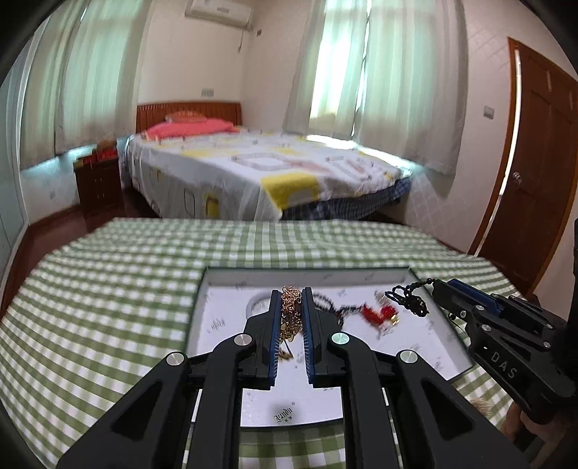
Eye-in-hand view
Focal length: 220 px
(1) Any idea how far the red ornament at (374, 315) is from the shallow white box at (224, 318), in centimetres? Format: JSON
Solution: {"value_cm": 19.7}
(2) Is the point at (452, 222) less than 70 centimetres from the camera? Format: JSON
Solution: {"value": false}
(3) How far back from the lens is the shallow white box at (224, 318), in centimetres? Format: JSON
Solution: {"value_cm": 25.8}
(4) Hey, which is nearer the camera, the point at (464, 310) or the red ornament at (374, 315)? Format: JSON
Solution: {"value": "point at (464, 310)"}
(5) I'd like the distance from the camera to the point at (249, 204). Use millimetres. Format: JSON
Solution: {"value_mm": 572}
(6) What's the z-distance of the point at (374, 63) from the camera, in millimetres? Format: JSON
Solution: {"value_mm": 1263}
